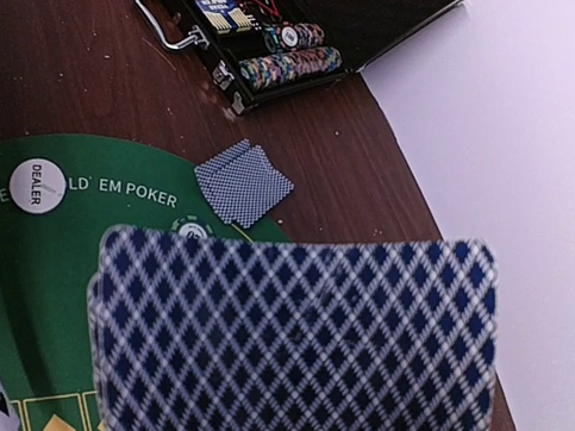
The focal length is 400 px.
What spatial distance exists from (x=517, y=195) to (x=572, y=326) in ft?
0.693

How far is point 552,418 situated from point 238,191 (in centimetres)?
59.8

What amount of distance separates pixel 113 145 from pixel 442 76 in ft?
1.526

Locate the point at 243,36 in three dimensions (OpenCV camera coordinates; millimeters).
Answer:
(-56, -224, 470)

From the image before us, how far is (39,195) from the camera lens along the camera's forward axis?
10.97 inches

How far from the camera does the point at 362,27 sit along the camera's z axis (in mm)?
533

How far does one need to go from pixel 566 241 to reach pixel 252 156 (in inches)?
16.95

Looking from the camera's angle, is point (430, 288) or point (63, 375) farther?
point (63, 375)

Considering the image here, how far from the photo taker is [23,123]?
292mm

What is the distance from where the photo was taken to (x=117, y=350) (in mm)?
44

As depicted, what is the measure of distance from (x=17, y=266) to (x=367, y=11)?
1.733 ft

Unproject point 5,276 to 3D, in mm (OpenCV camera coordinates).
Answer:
(-206, 41, 243)

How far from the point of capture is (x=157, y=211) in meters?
0.338

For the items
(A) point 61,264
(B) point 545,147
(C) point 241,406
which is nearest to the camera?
(C) point 241,406

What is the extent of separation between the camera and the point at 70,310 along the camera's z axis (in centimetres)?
26.4

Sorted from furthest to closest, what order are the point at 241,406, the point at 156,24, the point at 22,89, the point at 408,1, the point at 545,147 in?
the point at 408,1 > the point at 545,147 > the point at 156,24 > the point at 22,89 > the point at 241,406

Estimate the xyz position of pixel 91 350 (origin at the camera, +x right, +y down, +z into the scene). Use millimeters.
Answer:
(-145, 97, 261)

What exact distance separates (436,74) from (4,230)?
0.577 metres

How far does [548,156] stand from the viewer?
1.523 feet

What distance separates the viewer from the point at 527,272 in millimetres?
510

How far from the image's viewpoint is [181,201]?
35.6 centimetres

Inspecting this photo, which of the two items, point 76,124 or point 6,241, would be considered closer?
point 6,241

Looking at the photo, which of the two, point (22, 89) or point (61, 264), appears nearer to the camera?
point (61, 264)
